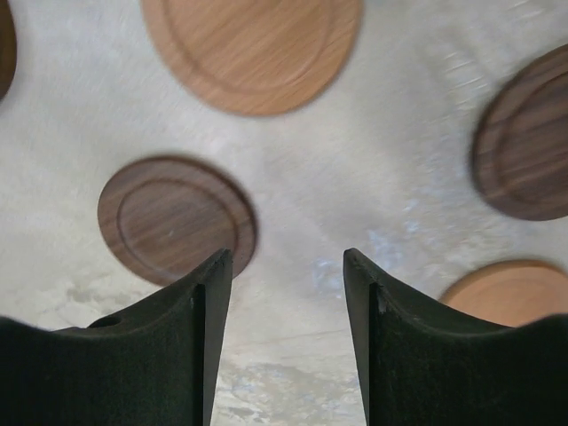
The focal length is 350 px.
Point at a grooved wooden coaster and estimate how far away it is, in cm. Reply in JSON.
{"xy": [253, 57], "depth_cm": 15.1}
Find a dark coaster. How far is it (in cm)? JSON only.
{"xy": [519, 154], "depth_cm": 17.1}
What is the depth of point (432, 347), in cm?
5.6
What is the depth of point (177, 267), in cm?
21.3
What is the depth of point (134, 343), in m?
0.057
